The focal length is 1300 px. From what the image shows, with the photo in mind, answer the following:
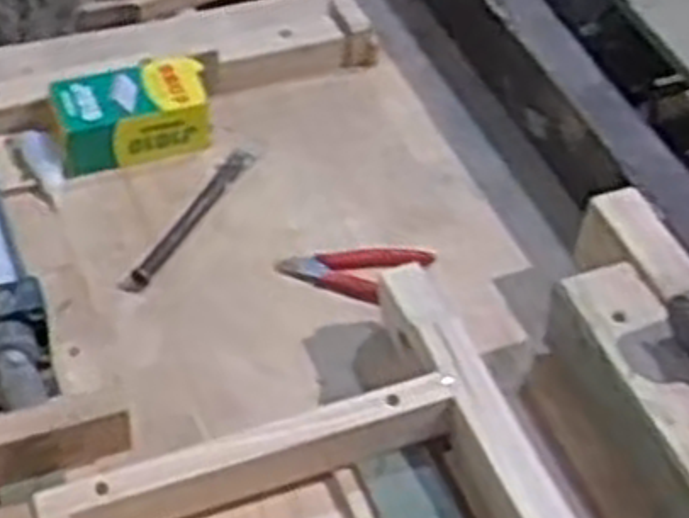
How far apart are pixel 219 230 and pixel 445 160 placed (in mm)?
203

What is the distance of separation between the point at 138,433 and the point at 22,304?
0.383ft

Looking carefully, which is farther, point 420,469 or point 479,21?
point 479,21

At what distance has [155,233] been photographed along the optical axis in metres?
1.01

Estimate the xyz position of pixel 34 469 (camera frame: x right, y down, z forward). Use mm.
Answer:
(-196, 133, 814)

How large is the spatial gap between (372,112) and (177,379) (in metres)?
0.32

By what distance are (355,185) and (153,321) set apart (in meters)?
0.22

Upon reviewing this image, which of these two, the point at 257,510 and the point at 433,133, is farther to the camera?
the point at 433,133

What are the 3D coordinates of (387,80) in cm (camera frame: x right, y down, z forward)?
(3.8, -15.6, 113.8)

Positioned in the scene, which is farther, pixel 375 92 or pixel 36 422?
pixel 375 92

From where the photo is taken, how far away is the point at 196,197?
3.337 ft

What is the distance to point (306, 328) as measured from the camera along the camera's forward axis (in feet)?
3.13

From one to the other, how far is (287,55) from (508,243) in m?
0.26

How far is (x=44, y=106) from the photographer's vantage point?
3.412ft

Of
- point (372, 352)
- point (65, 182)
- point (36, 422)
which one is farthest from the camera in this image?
point (65, 182)

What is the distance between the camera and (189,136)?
105.3 cm

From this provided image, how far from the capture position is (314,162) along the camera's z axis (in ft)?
3.54

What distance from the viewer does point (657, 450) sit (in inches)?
32.59

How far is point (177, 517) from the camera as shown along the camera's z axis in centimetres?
81.2

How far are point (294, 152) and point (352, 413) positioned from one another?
32.7cm

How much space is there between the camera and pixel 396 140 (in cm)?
109.4

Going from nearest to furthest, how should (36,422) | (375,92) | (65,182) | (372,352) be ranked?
(36,422) → (372,352) → (65,182) → (375,92)

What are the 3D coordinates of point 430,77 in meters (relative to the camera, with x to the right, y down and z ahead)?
(0.076, -0.161, 1.154)
